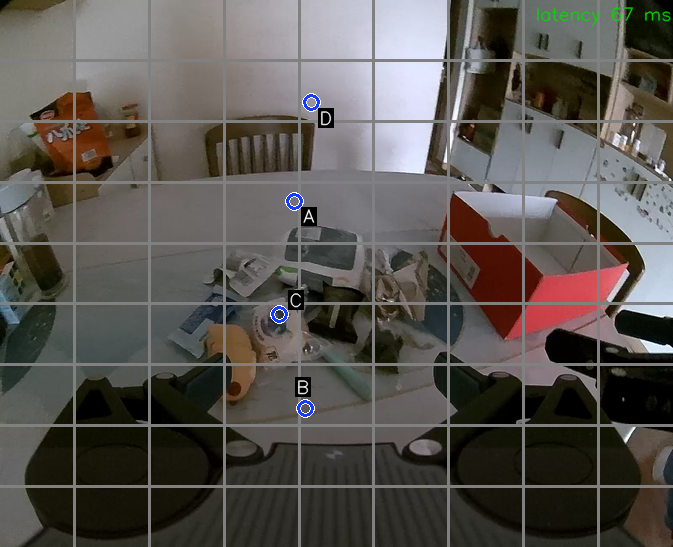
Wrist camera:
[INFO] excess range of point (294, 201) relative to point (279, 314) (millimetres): 282
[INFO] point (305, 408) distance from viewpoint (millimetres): 284
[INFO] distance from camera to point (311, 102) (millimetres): 1155
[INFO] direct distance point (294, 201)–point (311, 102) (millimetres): 811
